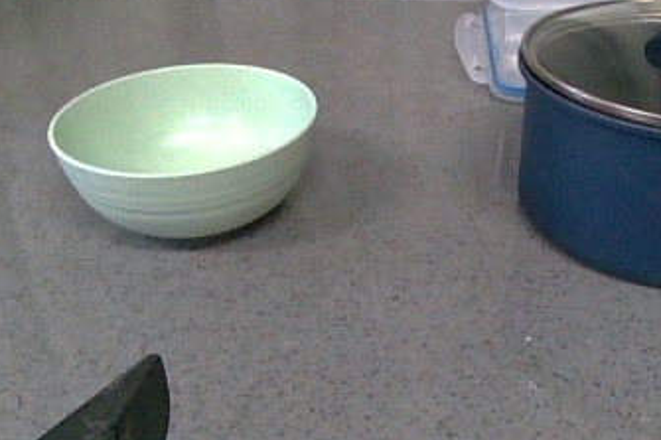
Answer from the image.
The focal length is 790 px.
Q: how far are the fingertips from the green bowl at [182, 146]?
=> My estimate: 39.2 centimetres.
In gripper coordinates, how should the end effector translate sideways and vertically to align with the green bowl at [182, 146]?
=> Move the gripper 14.4 centimetres left and 13.4 centimetres down.
